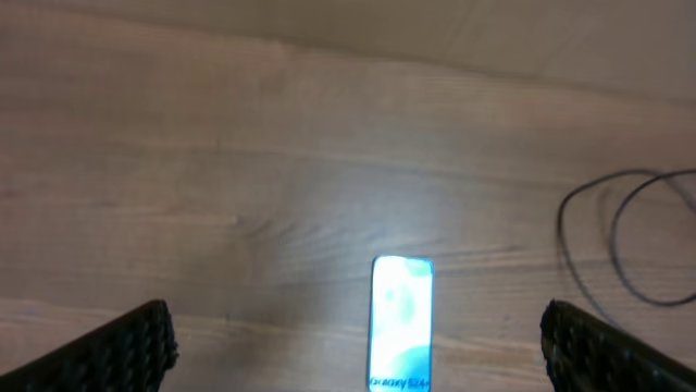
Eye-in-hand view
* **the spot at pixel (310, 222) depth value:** 44.7cm
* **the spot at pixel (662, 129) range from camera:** 54.4cm
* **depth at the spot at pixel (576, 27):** 43.5cm
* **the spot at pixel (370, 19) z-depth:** 44.9cm
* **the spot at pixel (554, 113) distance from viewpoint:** 52.5cm
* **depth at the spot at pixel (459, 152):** 49.2cm
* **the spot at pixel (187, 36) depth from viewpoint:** 48.0cm
